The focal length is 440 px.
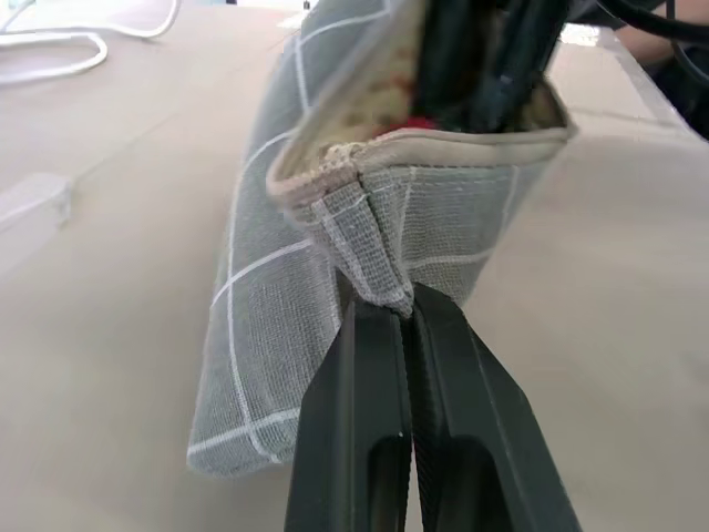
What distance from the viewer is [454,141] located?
3.23 inches

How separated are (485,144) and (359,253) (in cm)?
3.4

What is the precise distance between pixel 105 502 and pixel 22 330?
0.288 feet

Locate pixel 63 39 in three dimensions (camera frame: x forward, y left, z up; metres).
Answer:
(0.458, 0.312, 0.246)

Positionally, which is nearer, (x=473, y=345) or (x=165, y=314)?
(x=473, y=345)

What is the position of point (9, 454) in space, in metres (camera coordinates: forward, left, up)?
(0.131, 0.105, -0.057)

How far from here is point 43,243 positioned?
20.9 cm

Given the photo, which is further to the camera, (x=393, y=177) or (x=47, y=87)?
(x=47, y=87)

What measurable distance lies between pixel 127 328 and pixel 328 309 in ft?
0.364

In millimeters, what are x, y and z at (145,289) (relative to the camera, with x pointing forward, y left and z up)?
(185, 89, -9)

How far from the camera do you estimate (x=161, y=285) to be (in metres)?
0.187

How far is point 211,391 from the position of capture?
11.4 centimetres

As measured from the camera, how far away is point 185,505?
0.380 ft

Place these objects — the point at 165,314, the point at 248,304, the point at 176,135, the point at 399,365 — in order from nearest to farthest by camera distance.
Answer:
1. the point at 399,365
2. the point at 248,304
3. the point at 165,314
4. the point at 176,135

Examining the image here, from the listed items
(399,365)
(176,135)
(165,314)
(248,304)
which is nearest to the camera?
(399,365)

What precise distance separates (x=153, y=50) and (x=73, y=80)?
93 mm

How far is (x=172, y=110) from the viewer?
1.080ft

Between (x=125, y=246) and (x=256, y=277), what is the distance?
127 millimetres

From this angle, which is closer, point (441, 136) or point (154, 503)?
point (441, 136)

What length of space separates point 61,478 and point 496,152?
5.81 inches

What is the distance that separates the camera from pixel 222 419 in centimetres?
11.0

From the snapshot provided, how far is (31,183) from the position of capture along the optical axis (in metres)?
0.250

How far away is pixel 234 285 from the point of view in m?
0.118
